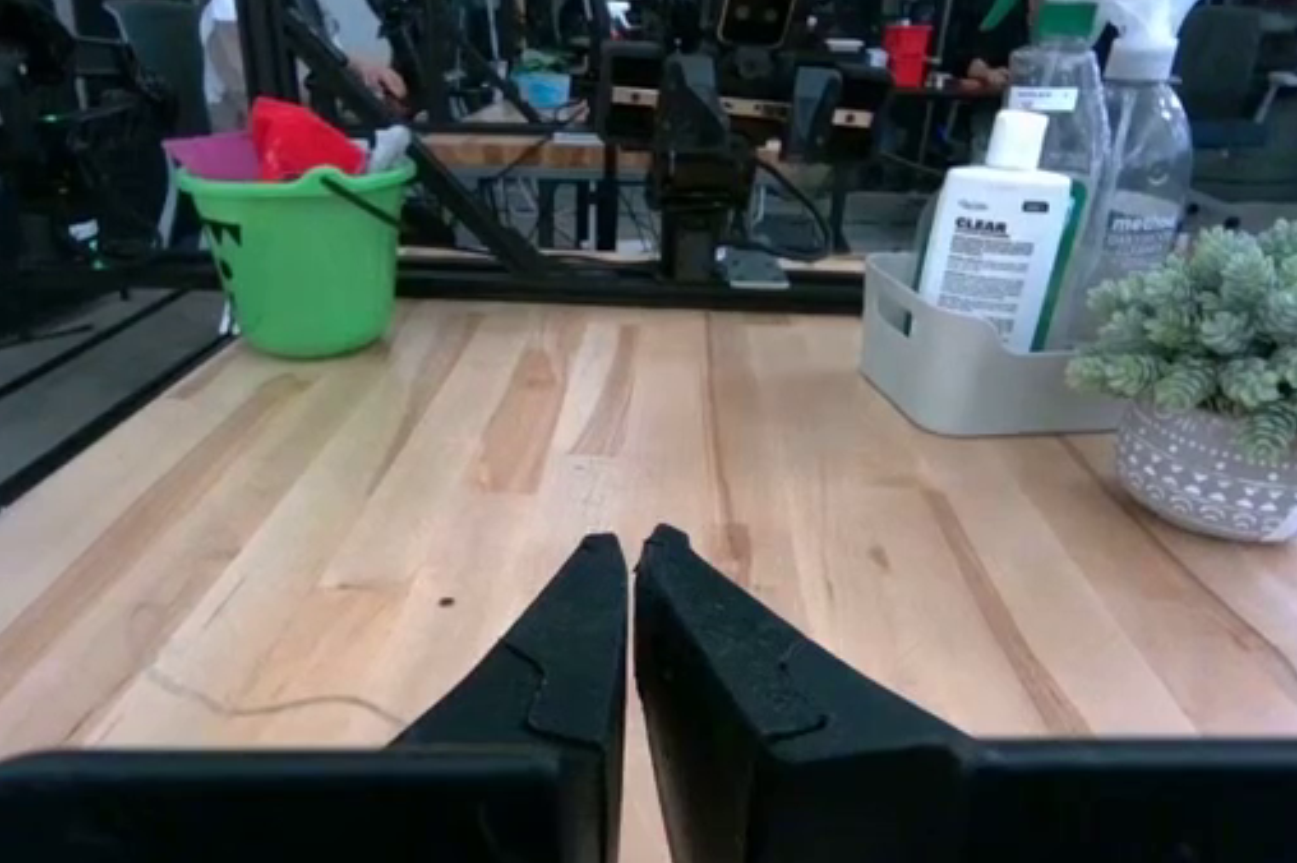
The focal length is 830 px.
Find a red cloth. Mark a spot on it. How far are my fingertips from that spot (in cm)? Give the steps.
Where the fingertips would meet: pixel (646, 579), depth ≈ 10.9 cm
Red cloth: pixel (299, 146), depth ≈ 58.8 cm
Forward = object depth − fingertip depth = 58.8 − 10.9 = 47.9 cm
Right of the fingertips ≈ -20.0 cm
Down from the fingertips ≈ -22.6 cm
Distance = √(forward² + right² + down²) = √(47.9² + (-20.0)² + (-22.6)²) = 56.6 cm
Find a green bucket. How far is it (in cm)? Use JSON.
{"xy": [305, 236], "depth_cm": 55.6}
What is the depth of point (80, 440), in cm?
50.4
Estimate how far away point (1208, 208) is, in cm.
429.8
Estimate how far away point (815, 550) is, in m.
0.41
